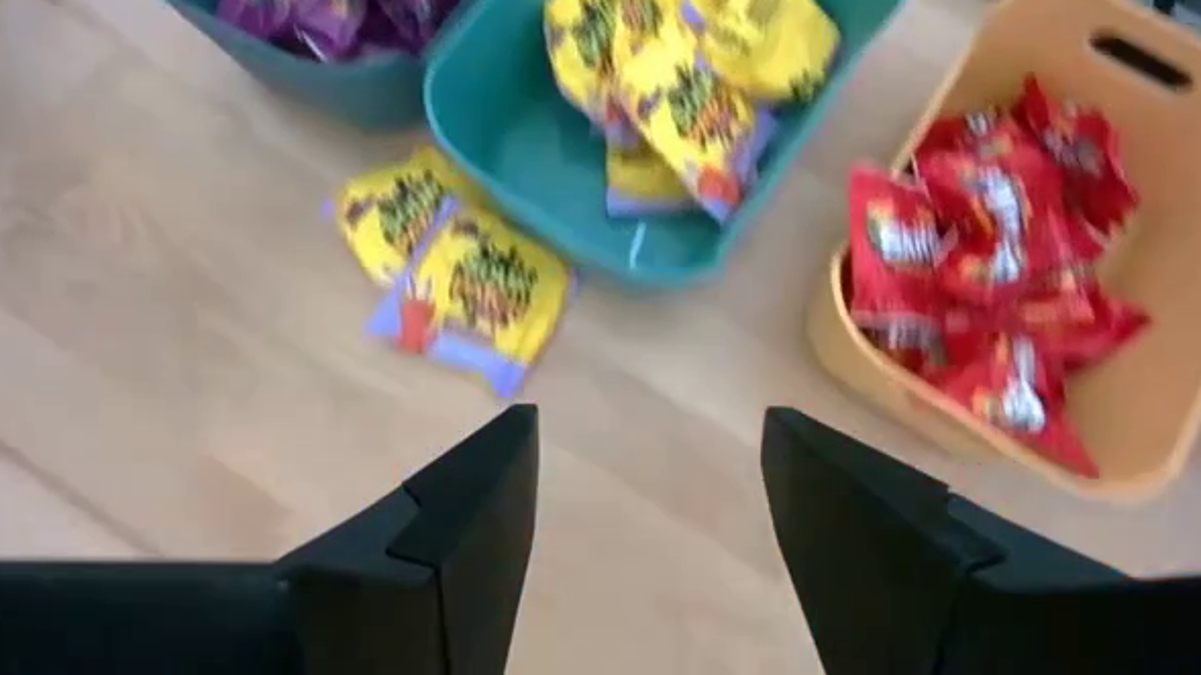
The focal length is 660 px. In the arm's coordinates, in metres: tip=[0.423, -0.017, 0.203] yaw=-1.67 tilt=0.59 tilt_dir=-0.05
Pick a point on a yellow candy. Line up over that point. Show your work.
Yellow candy: pixel (773, 33)
Where the gripper would land: (629, 454)
Gap right in the image: about 0.072 m
Gap up in the image: about 0.197 m
Image right, in the arm's axes = (cos(yaw), sin(yaw)) = (cos(-1.67), sin(-1.67)) = (-0.099, -0.995)
Image up, in the arm's axes = (-sin(yaw), cos(yaw)) = (0.995, -0.099)
Move = gap right * image right + gap up * image up = 0.072 * (-0.099, -0.995) + 0.197 * (0.995, -0.099) = (0.189, -0.091) m
Target = tip + move = (0.423, -0.017) + (0.189, -0.091) = (0.612, -0.108) m
Length of the move = sqrt(0.189^2 + (-0.091)^2) = 0.210 m
Lined up before the move (within 0.02 m)? 0.210 >= 0.02, so no
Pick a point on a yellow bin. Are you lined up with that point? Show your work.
Yellow bin: pixel (1144, 396)
Where the gripper would land: (629, 454)
Gap right in the image: about 0.209 m
Gap up in the image: about 0.021 m
Image right, in the arm's axes = (cos(yaw), sin(yaw)) = (cos(-1.67), sin(-1.67)) = (-0.099, -0.995)
Image up, in the arm's axes = (-sin(yaw), cos(yaw)) = (0.995, -0.099)
Move = gap right * image right + gap up * image up = 0.209 * (-0.099, -0.995) + 0.021 * (0.995, -0.099) = (0.000, -0.210) m
Target = tip + move = (0.423, -0.017) + (0.000, -0.210) = (0.423, -0.227) m
Length of the move = sqrt(0.000^2 + (-0.210)^2) = 0.210 m
Lined up (within 0.02 m)? 0.210 >= 0.02, so no
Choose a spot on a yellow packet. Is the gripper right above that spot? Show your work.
Yellow packet: pixel (470, 310)
Where the gripper would land: (629, 454)
Gap right in the image: about -0.075 m
Gap up in the image: about 0.066 m
Image right, in the arm's axes = (cos(yaw), sin(yaw)) = (cos(-1.67), sin(-1.67)) = (-0.099, -0.995)
Image up, in the arm's axes = (-sin(yaw), cos(yaw)) = (0.995, -0.099)
Move = gap right * image right + gap up * image up = -0.075 * (-0.099, -0.995) + 0.066 * (0.995, -0.099) = (0.073, 0.068) m
Target = tip + move = (0.423, -0.017) + (0.073, 0.068) = (0.496, 0.051) m
Length of the move = sqrt(0.073^2 + 0.068^2) = 0.100 m
Lined up (within 0.02 m)? 0.100 >= 0.02, so no
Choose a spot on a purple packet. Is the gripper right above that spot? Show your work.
Purple packet: pixel (292, 1)
Where the gripper would land: (629, 454)
Gap right in the image: about -0.163 m
Gap up in the image: about 0.217 m
Image right, in the arm's axes = (cos(yaw), sin(yaw)) = (cos(-1.67), sin(-1.67)) = (-0.099, -0.995)
Image up, in the arm's axes = (-sin(yaw), cos(yaw)) = (0.995, -0.099)
Move = gap right * image right + gap up * image up = -0.163 * (-0.099, -0.995) + 0.217 * (0.995, -0.099) = (0.232, 0.141) m
Target = tip + move = (0.423, -0.017) + (0.232, 0.141) = (0.655, 0.124) m
Length of the move = sqrt(0.232^2 + 0.141^2) = 0.271 m
Lined up (within 0.02 m)? 0.271 >= 0.02, so no
